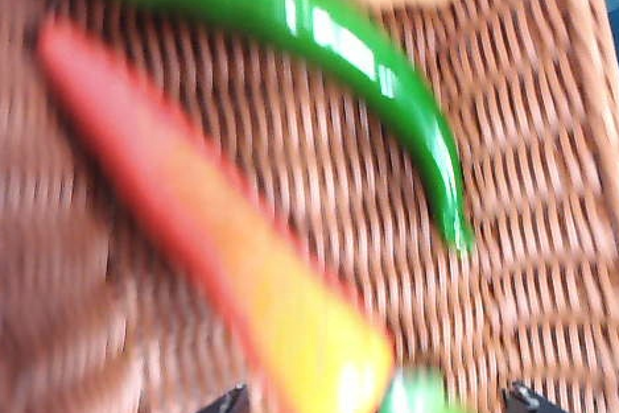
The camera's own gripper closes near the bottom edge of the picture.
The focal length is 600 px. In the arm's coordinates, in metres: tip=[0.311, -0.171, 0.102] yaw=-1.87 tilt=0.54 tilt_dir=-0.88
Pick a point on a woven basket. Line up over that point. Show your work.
Woven basket: pixel (553, 271)
Spot straight below the gripper: (333, 388)
Error right in the picture ~ 0.084 m
Error up in the picture ~ 0.037 m
Picture right, in the arm's axes = (cos(yaw), sin(yaw)) = (cos(-1.87), sin(-1.87)) = (-0.295, -0.956)
Picture up, in the arm's axes = (-sin(yaw), cos(yaw)) = (0.956, -0.295)
Move = error right * picture right + error up * picture up = 0.084 * (-0.295, -0.956) + 0.037 * (0.956, -0.295) = (0.011, -0.091) m
Goal = tip + move = (0.311, -0.171) + (0.011, -0.091) = (0.322, -0.262) m
Length of the move = sqrt(0.011**2 + (-0.091)**2) = 0.092 m
Lined up before moving (within 0.02 m)? 0.092 >= 0.02, so no
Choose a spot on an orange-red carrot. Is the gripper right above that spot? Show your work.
Orange-red carrot: pixel (225, 244)
Spot straight below the gripper: (333, 388)
Error right in the picture ~ -0.031 m
Error up in the picture ~ 0.042 m
Picture right, in the arm's axes = (cos(yaw), sin(yaw)) = (cos(-1.87), sin(-1.87)) = (-0.295, -0.956)
Picture up, in the arm's axes = (-sin(yaw), cos(yaw)) = (0.956, -0.295)
Move = error right * picture right + error up * picture up = -0.031 * (-0.295, -0.956) + 0.042 * (0.956, -0.295) = (0.049, 0.017) m
Goal = tip + move = (0.311, -0.171) + (0.049, 0.017) = (0.360, -0.154) m
Length of the move = sqrt(0.049**2 + 0.017**2) = 0.052 m
Lined up (within 0.02 m)? 0.052 >= 0.02, so no
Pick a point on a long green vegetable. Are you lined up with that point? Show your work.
Long green vegetable: pixel (357, 58)
Spot straight below the gripper: (333, 388)
Error right in the picture ~ 0.012 m
Error up in the picture ~ 0.105 m
Picture right, in the arm's axes = (cos(yaw), sin(yaw)) = (cos(-1.87), sin(-1.87)) = (-0.295, -0.956)
Picture up, in the arm's axes = (-sin(yaw), cos(yaw)) = (0.956, -0.295)
Move = error right * picture right + error up * picture up = 0.012 * (-0.295, -0.956) + 0.105 * (0.956, -0.295) = (0.097, -0.042) m
Goal = tip + move = (0.311, -0.171) + (0.097, -0.042) = (0.408, -0.213) m
Length of the move = sqrt(0.097**2 + (-0.042)**2) = 0.106 m
Lined up (within 0.02 m)? 0.106 >= 0.02, so no
